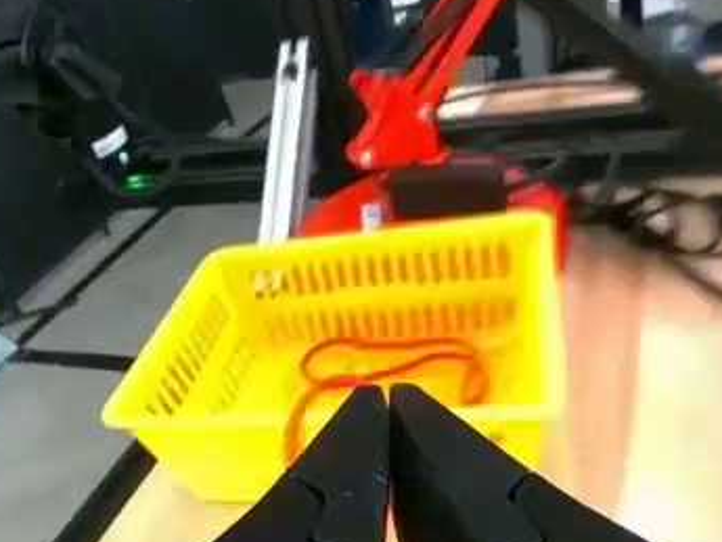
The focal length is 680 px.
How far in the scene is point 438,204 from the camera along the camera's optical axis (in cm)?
35.3

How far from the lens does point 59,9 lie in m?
0.52

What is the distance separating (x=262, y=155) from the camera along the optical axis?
53.7 centimetres

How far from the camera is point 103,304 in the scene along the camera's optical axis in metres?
2.32

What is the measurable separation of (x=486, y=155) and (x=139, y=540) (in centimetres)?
25.1

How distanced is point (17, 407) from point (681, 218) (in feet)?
6.56

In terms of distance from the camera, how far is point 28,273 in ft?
8.25

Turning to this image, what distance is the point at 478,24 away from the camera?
13.49 inches

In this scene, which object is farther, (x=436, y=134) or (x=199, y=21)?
(x=199, y=21)

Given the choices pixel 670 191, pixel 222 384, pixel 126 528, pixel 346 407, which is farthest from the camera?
pixel 670 191

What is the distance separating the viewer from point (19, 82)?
51.1cm

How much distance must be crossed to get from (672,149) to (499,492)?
0.35 metres

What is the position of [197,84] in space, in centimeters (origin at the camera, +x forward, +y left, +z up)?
(332.7, 79.9, 90.5)

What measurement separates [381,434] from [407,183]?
0.28 meters

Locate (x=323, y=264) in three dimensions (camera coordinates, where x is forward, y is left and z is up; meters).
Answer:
(0.302, 0.017, 0.002)

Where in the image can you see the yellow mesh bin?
(371, 344)

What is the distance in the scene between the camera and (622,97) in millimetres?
445

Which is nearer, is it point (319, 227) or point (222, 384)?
point (222, 384)
